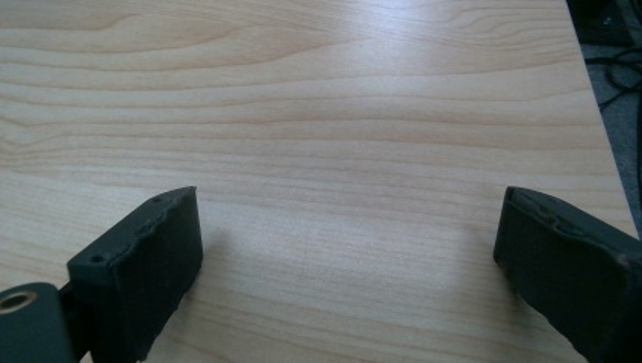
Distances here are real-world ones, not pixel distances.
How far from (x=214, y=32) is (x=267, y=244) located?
10.1 centimetres

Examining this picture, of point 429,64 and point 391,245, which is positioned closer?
point 391,245

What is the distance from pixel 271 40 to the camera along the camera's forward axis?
0.473 feet

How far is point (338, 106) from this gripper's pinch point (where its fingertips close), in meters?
0.038

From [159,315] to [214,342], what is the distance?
2.7 centimetres

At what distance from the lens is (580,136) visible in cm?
12.1

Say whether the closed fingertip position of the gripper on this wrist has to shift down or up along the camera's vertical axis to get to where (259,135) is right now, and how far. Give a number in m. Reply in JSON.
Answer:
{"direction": "up", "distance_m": 0.023}

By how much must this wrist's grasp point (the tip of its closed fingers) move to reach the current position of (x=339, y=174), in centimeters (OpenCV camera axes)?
(-0.2, -0.9, 0.1)

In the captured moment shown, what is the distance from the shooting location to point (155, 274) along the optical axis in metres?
0.066

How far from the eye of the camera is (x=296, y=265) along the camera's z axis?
0.326 feet

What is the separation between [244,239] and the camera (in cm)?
10.3

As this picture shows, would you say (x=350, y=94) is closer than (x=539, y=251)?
No

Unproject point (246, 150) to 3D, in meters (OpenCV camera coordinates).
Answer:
(-0.027, -0.011, 0.118)

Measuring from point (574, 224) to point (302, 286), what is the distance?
68 millimetres

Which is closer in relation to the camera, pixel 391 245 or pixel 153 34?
pixel 391 245

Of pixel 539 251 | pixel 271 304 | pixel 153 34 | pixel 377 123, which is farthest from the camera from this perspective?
pixel 153 34

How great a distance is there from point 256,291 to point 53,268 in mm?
63

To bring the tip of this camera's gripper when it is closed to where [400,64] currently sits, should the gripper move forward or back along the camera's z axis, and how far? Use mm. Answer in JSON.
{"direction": "forward", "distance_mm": 25}

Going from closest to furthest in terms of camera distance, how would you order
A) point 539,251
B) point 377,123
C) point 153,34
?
point 539,251
point 377,123
point 153,34

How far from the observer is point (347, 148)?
118mm

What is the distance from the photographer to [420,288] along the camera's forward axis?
9.6cm

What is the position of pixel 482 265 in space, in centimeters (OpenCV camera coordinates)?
(4.9, 2.6, 10.0)

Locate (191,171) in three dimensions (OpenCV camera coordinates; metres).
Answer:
(-0.045, -0.003, 0.114)

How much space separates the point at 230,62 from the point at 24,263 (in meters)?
0.099

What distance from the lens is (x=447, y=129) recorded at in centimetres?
12.3

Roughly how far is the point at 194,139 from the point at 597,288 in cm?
11.9

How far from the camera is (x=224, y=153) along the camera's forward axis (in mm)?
117
